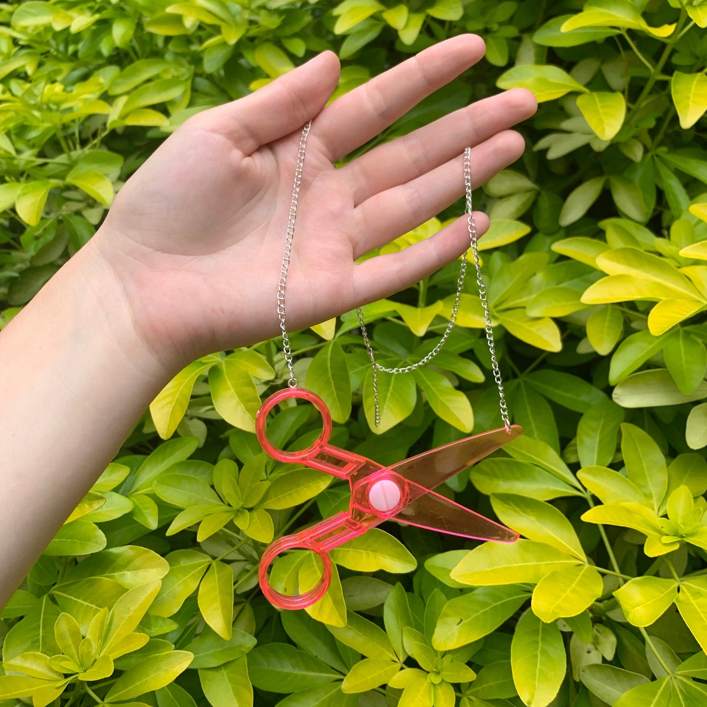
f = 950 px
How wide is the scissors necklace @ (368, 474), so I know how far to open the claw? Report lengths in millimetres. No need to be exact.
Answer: 101
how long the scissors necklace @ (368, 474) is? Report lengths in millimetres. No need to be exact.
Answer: 185
